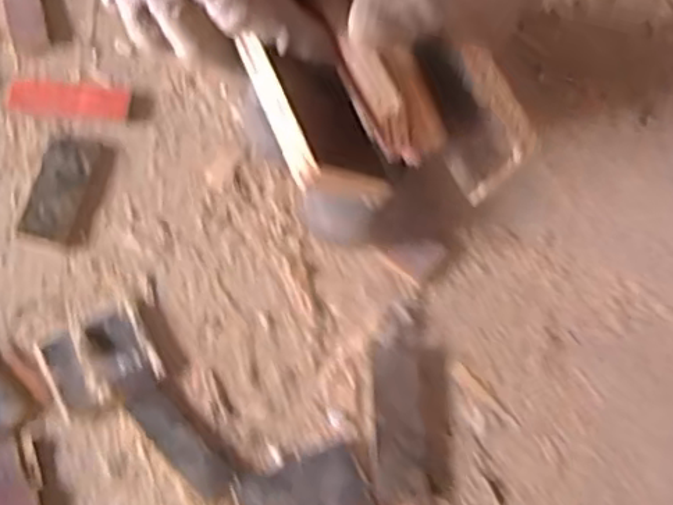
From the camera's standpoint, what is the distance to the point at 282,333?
972 millimetres

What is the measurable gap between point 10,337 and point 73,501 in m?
0.220

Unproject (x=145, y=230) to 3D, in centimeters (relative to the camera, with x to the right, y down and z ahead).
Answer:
(-24.2, -2.5, 102.1)

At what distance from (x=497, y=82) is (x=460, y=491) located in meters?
0.656

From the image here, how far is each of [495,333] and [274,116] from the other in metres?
0.694

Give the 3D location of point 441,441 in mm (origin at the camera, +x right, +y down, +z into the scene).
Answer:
(125, 226, 912)

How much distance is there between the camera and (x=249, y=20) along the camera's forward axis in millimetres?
334

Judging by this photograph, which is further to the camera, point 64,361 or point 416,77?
point 64,361

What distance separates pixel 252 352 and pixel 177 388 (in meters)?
0.100

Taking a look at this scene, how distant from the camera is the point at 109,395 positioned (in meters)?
0.937

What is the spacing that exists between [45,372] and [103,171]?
0.271 metres

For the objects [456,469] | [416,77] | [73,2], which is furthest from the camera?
[73,2]

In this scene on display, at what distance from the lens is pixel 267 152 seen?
1.067 meters

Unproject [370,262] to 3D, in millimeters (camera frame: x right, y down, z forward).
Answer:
(44, 15, 997)

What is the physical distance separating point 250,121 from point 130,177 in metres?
0.174

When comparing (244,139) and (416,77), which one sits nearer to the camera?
(416,77)

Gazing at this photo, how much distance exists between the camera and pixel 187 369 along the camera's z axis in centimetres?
96.0

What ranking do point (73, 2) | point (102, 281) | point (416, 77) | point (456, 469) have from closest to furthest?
point (416, 77), point (456, 469), point (102, 281), point (73, 2)

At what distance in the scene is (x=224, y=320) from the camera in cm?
98.4

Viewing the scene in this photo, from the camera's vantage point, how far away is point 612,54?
1101 mm

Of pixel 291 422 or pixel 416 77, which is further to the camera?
pixel 291 422

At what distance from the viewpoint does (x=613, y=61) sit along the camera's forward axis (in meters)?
1.097

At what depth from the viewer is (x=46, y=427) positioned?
0.932m
